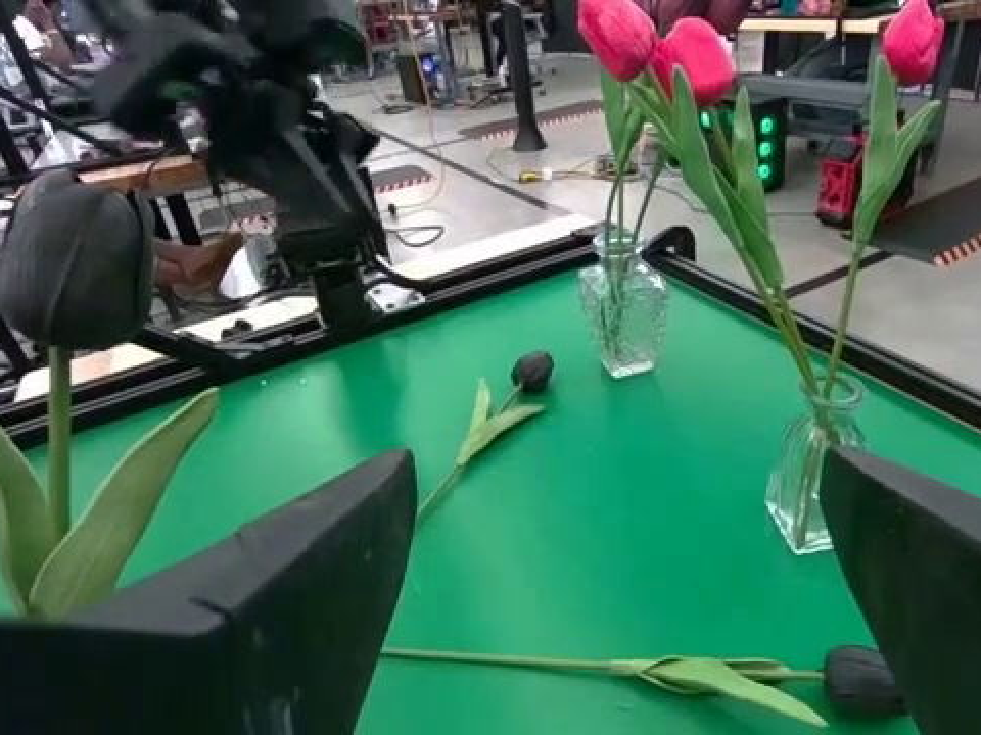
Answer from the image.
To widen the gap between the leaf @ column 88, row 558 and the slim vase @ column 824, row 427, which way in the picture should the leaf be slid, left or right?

Left

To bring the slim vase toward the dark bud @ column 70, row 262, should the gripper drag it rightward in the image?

No

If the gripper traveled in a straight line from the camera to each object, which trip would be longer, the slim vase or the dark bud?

The slim vase

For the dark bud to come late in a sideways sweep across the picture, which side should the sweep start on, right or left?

Right

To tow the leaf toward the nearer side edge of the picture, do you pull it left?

Yes

